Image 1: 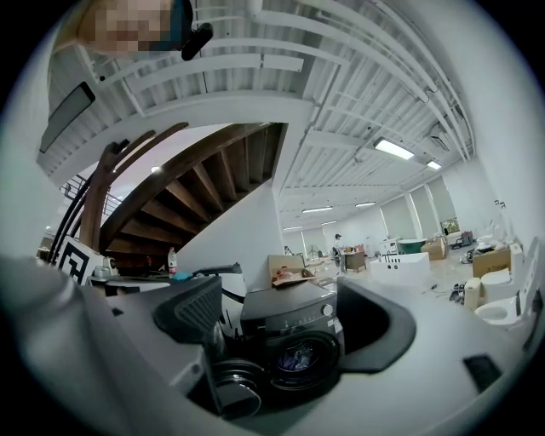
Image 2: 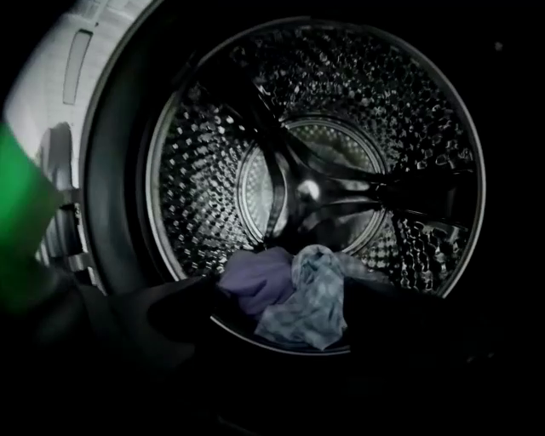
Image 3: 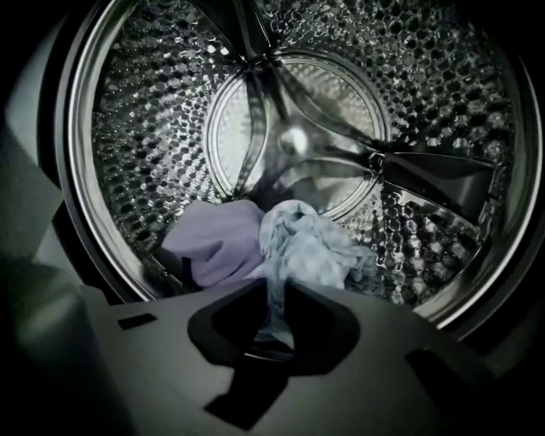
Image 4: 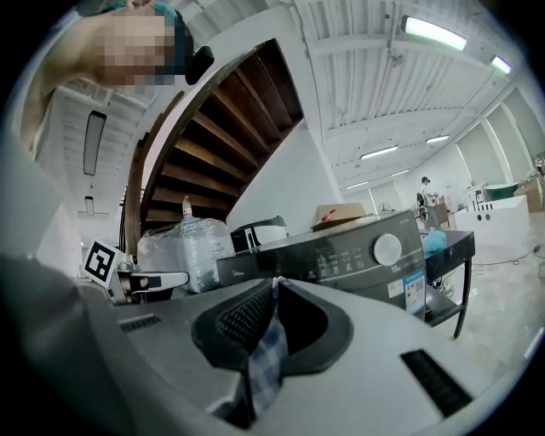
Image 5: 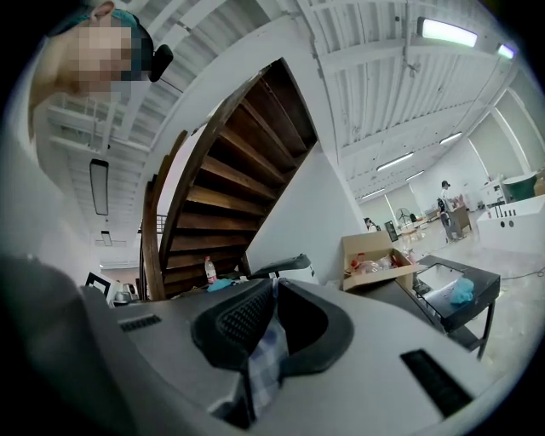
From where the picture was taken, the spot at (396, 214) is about 4.04 m away.
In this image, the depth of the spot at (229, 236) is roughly 1.72 m.
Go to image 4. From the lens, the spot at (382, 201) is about 4.70 m away.
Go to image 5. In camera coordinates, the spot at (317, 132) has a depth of 1.34 m.
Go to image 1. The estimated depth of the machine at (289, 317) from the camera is 0.60 m.
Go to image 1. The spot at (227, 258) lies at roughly 1.91 m from the camera.
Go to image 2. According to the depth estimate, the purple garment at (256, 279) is 0.18 m from the camera.
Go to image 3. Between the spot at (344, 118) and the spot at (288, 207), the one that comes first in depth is the spot at (288, 207).
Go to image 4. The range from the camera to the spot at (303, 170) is 1.74 m.
